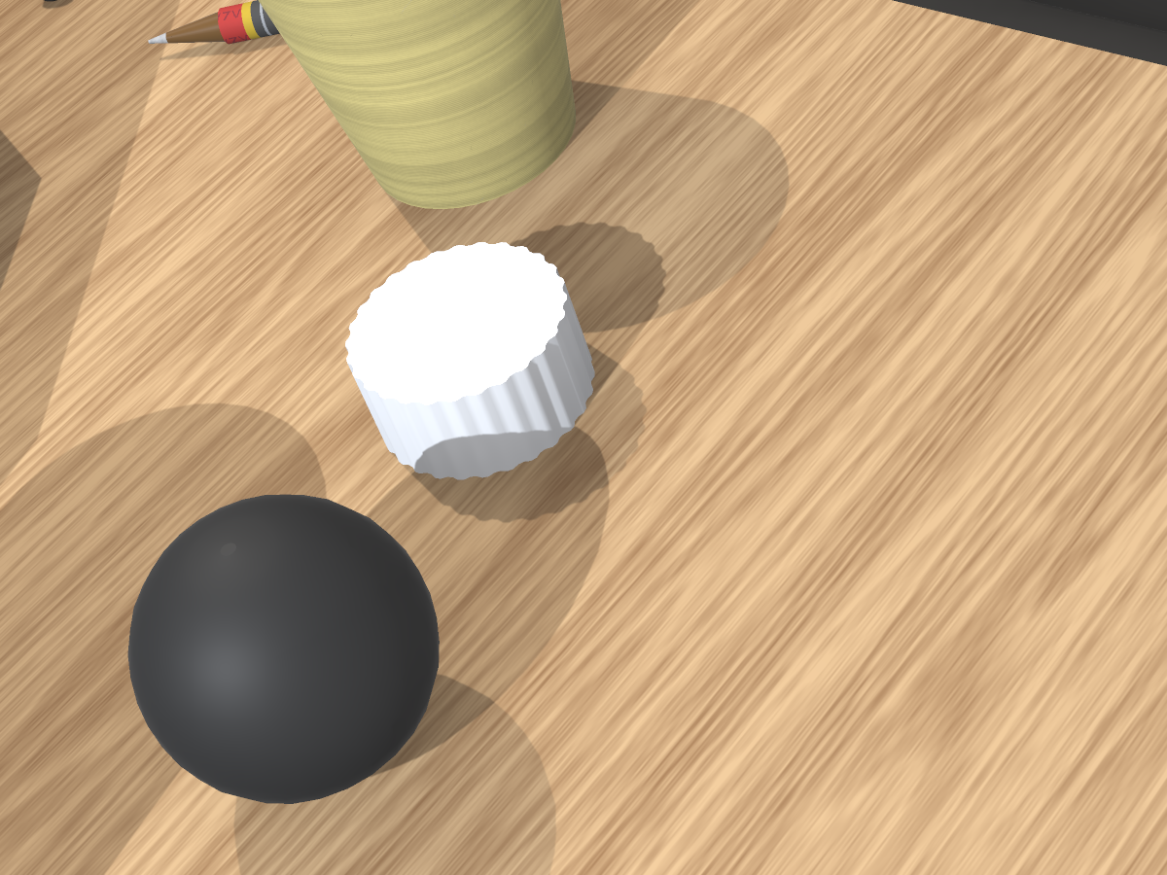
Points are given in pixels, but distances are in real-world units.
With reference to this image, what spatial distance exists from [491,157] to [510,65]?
25 millimetres

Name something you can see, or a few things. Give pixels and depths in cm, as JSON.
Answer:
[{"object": "ball", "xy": [283, 648], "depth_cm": 36.3}]

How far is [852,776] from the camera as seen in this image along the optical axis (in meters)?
0.374

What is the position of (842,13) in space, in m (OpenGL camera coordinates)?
(0.065, 0.106, -0.530)

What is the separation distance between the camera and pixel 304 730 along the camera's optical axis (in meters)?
0.367

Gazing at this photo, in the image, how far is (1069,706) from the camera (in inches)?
14.67

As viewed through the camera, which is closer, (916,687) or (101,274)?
(916,687)

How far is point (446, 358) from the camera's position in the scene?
0.443 metres

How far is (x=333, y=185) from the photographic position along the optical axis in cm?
53.5

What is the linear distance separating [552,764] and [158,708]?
0.240ft

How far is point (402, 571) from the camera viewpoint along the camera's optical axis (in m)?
0.382

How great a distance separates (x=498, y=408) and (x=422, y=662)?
0.075m

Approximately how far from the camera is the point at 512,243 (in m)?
0.501

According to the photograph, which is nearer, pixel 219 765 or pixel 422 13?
pixel 219 765

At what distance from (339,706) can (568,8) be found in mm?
256

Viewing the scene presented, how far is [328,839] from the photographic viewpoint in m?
0.395

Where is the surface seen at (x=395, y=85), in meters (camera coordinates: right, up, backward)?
(-0.043, 0.080, -0.482)
